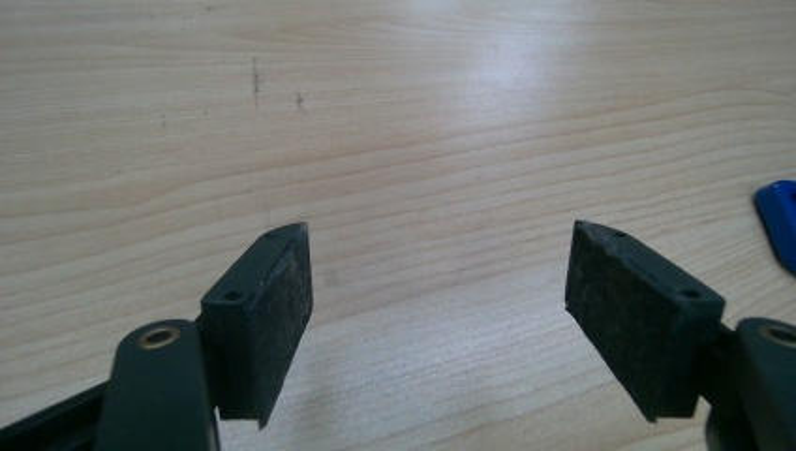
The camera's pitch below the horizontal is 56°.
